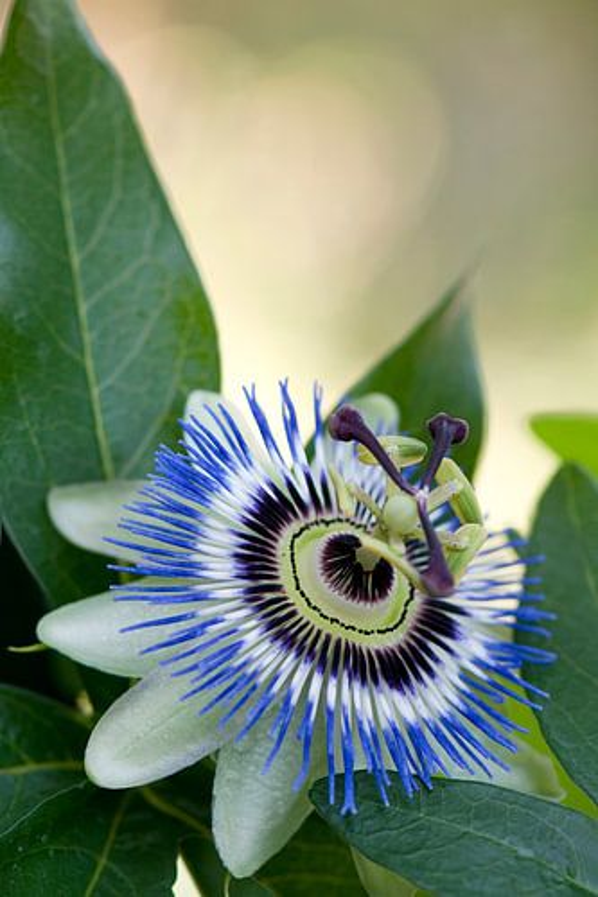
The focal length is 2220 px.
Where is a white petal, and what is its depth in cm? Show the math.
Position in the image: (259, 797)
Edges: (234, 874), (290, 731)
Apparent span = √((290 − 234)² + (874 − 731)²) = 154 px
Actual span ≈ 2.1 cm
Distance = focal length × actual span ÷ apparent span = 2220 × 2.1 ÷ 154 = 30.3 cm
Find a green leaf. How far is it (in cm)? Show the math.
Position in the image: (435, 375)
Edges: (442, 298), (469, 472)
Apparent span = √((469 − 442)² + (472 − 298)²) = 176 px
Actual span ≈ 3.0 cm
Distance = focal length × actual span ÷ apparent span = 2220 × 3.0 ÷ 176 = 37.8 cm
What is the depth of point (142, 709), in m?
0.312
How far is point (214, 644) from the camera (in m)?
0.318
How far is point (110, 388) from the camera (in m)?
0.349
